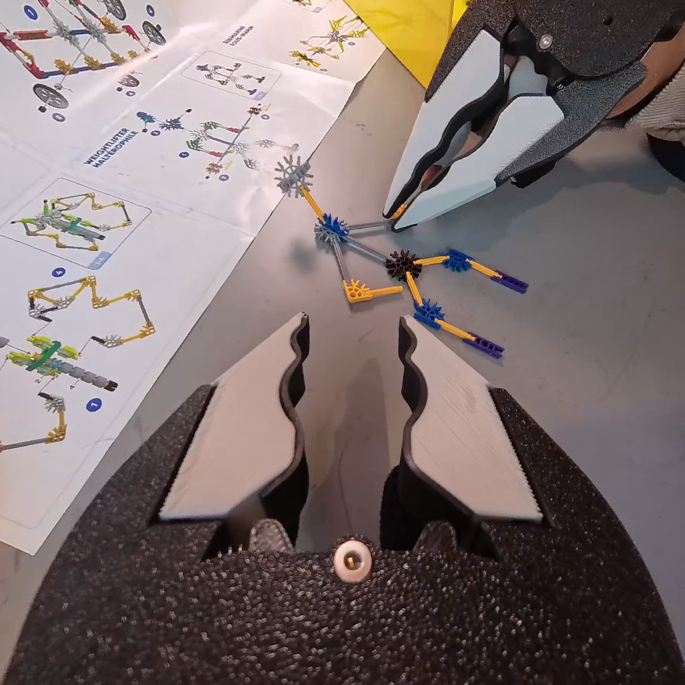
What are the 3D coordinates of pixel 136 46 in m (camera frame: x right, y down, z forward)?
(-0.170, -0.244, 0.288)

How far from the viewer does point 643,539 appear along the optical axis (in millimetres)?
144

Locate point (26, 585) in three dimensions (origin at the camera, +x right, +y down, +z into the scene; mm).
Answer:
(-125, 96, 133)

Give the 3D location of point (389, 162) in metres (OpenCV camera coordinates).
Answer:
(0.037, -0.139, 0.258)

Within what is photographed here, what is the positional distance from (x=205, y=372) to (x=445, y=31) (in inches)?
11.95

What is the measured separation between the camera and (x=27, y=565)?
0.136m

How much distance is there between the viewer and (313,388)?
0.570 feet

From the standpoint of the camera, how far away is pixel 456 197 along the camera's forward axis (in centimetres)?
19.6

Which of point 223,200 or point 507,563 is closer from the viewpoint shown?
point 507,563

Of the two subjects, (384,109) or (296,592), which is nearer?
(296,592)

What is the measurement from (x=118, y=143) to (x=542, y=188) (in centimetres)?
31.9

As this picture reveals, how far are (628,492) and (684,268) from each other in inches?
6.88

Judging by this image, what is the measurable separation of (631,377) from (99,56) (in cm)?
43.7

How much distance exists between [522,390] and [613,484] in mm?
61

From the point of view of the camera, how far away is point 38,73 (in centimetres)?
24.5

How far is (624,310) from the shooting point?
8.00 inches

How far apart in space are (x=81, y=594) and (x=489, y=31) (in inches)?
10.41

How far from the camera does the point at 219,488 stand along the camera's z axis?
6.7 cm

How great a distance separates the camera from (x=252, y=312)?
0.194 meters

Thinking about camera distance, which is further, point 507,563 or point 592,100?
point 592,100

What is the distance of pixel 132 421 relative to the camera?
16.3cm

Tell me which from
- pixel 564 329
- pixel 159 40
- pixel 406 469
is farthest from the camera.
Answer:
pixel 159 40

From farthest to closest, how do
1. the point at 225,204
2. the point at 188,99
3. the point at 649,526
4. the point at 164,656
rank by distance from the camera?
the point at 188,99
the point at 225,204
the point at 649,526
the point at 164,656
